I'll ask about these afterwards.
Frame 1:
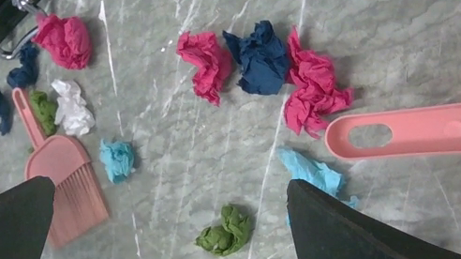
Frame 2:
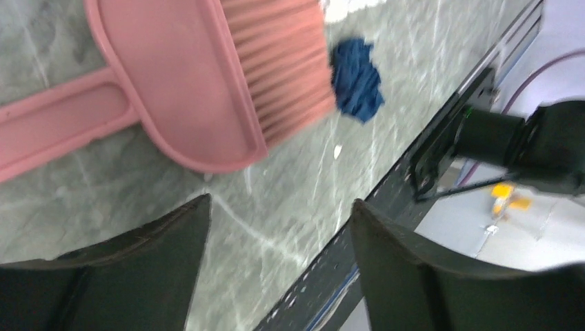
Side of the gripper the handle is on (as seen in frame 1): right
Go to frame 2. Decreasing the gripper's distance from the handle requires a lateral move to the left.
